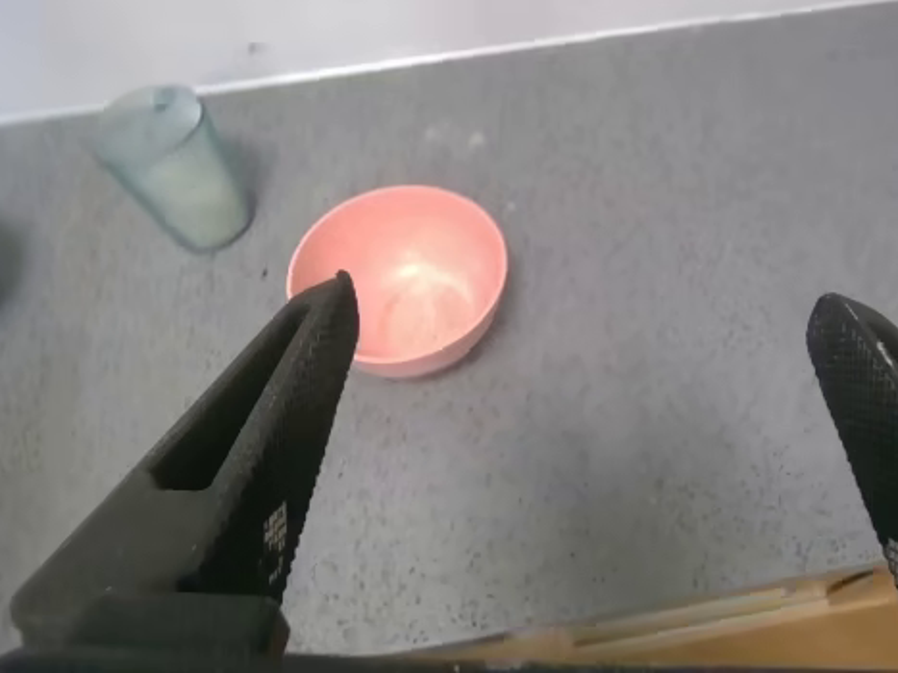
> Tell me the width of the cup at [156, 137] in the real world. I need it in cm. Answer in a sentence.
The estimated width of the cup at [156, 137] is 7.9cm.
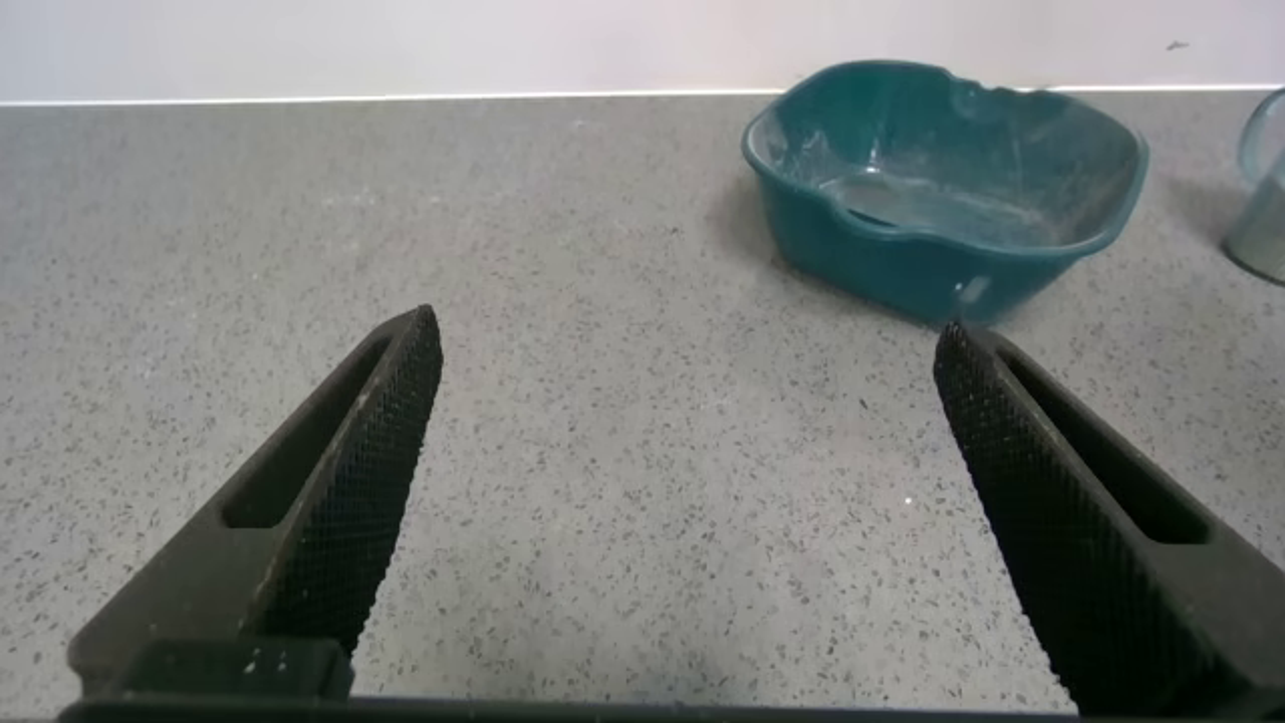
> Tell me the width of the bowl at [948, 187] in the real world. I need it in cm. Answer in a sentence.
The estimated width of the bowl at [948, 187] is 19.5cm.
